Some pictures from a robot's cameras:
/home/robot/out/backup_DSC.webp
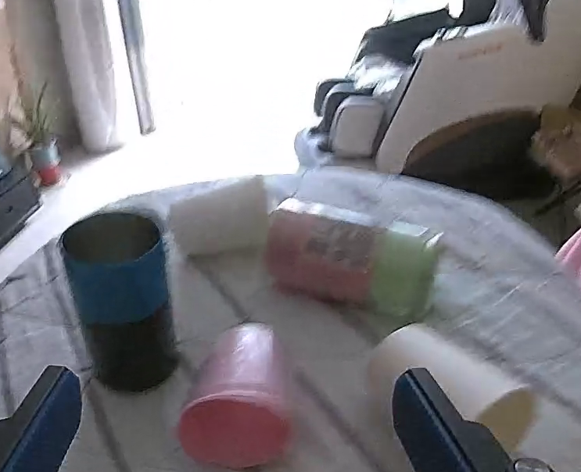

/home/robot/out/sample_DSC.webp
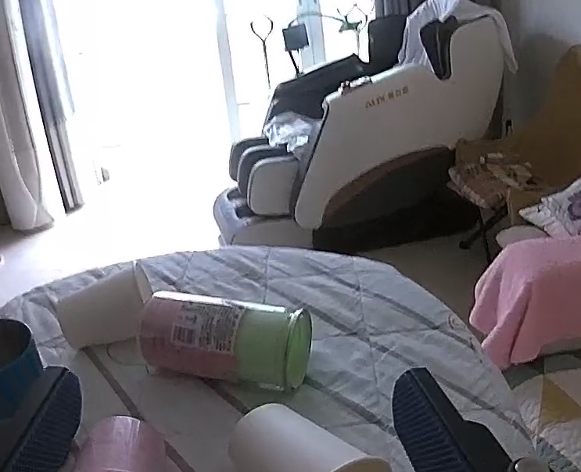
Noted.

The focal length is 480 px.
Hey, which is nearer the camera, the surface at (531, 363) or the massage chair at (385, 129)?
The surface at (531, 363).
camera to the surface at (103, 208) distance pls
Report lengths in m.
2.63 m.
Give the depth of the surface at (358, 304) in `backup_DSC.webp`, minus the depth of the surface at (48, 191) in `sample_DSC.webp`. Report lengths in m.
-2.11 m.
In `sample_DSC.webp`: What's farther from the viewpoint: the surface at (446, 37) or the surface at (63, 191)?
The surface at (63, 191).
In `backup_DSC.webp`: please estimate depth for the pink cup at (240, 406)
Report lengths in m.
0.22 m.
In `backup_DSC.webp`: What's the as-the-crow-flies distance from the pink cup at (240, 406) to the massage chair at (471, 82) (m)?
1.63 m.
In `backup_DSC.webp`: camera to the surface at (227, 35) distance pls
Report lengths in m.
2.90 m.
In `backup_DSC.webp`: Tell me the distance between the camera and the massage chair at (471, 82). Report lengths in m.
1.57 m.
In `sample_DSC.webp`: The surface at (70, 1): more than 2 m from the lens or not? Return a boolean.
True
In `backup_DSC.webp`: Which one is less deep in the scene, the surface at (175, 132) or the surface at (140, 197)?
The surface at (140, 197).
